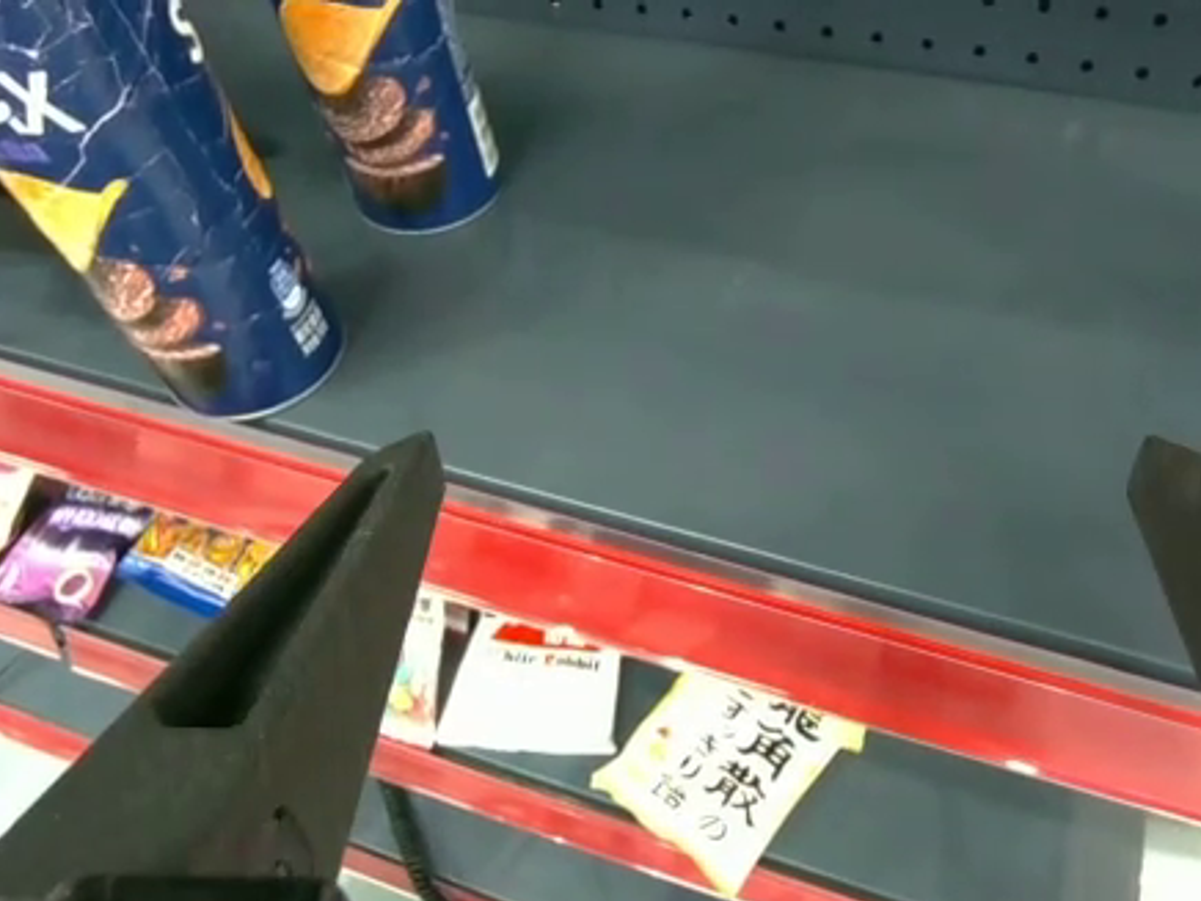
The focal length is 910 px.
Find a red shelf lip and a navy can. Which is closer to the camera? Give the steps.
Red shelf lip: at (1006, 703), depth ~ 26.6 cm
Navy can: at (75, 92), depth ~ 22.3 cm
Comparison: 22.3 < 26.6
Closer to the camera: navy can
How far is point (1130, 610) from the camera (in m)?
0.26
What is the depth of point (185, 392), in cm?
31.4
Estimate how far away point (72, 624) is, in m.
0.76
